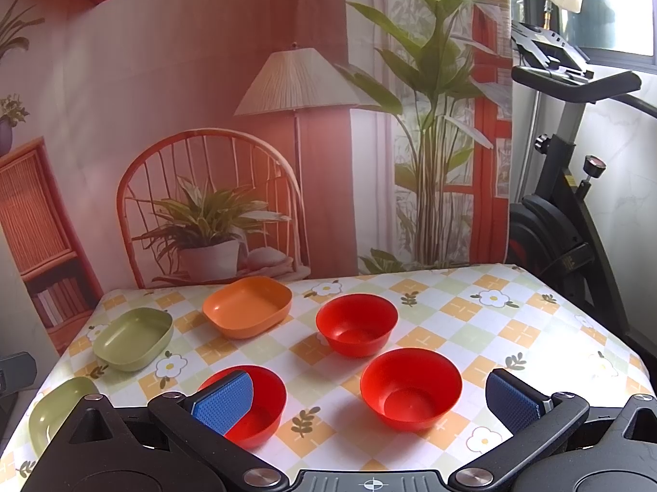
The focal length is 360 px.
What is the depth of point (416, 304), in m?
0.63
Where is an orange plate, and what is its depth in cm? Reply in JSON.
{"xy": [247, 306], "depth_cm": 63.4}
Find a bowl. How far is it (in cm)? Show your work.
Pixel: (410, 387)
Edge pixels: (378, 416), (442, 355)
Size in the image = √((442 − 378)² + (416 − 355)²) = 88 px
True size ≈ 11.0 cm
Distance = focal length × true size ÷ size in the image = 360 × 11.0 ÷ 88 = 45.0 cm
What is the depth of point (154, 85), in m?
0.52
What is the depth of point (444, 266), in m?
0.92
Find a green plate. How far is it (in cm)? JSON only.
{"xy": [129, 343], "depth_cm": 53.8}
